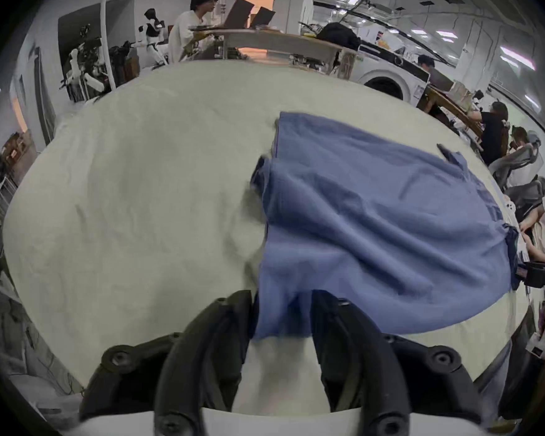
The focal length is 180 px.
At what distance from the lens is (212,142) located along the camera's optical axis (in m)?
0.216

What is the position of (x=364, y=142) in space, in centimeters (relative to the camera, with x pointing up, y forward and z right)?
(13.0, 26.2, 15.8)

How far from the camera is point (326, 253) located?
15.0 cm

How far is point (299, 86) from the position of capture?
40.5 centimetres

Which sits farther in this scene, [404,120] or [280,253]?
[404,120]

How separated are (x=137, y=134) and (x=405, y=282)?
0.426 m

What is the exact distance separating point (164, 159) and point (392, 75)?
4.691 ft

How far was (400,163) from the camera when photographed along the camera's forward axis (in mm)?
248

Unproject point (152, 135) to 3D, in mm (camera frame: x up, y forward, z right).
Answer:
(129, 220, -190)

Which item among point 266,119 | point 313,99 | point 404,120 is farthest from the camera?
point 404,120

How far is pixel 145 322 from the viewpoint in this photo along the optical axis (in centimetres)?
10.5

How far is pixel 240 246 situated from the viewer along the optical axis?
150mm

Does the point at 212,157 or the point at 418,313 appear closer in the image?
the point at 418,313

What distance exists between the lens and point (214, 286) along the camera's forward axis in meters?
0.131

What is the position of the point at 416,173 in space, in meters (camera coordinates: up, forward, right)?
(0.078, 0.240, 0.256)

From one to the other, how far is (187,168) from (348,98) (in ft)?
1.571

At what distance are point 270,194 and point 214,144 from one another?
0.113m

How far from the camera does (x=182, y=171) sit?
0.608 ft

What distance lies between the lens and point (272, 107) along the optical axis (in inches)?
11.41

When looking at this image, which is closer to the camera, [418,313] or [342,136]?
[418,313]

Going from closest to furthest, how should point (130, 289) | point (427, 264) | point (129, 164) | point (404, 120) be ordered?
point (130, 289) < point (427, 264) < point (129, 164) < point (404, 120)

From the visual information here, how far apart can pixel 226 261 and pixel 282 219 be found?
0.065m

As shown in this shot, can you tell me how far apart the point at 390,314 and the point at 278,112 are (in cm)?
33.6
